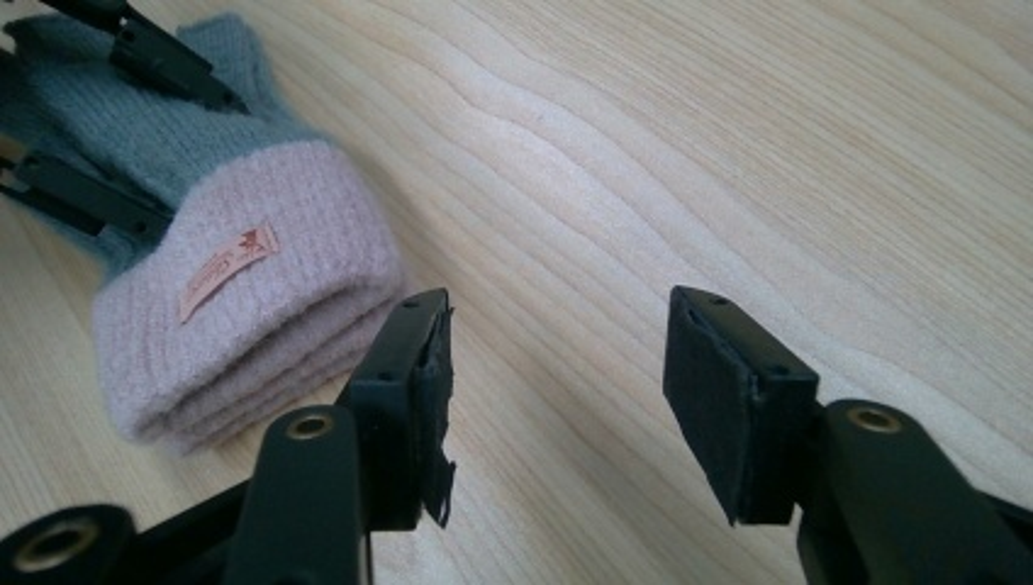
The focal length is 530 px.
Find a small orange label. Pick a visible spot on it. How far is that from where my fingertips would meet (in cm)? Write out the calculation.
Where the fingertips would meet: pixel (557, 323), depth: about 11.2 cm
Small orange label: pixel (230, 269), depth: about 13.3 cm
Forward = object depth - fingertip depth = 13.3 - 11.2 = 2.1 cm
Right of the fingertips: about -8.1 cm
Down from the fingertips: about -1.2 cm
Total distance = sqrt(forward^2 + right^2 + down^2) = sqrt(2.1^2 + (-8.1)^2 + (-1.2)^2) = 8.5 cm
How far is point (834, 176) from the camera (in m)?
0.160
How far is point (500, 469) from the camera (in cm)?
14.4
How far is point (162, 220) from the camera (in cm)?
15.3
